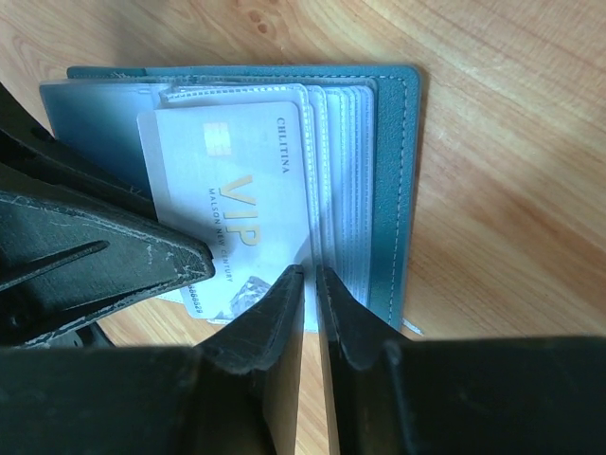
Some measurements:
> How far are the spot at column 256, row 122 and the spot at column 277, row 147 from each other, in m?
I'd say 0.010 meters.
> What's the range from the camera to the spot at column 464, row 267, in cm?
Around 12.6 centimeters.
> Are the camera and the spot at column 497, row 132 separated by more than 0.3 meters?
no
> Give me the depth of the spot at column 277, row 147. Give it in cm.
That's 13.2 centimeters.
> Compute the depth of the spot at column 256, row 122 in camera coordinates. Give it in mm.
Around 130 millimeters.
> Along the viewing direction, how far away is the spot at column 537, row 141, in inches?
Depth: 4.0 inches.
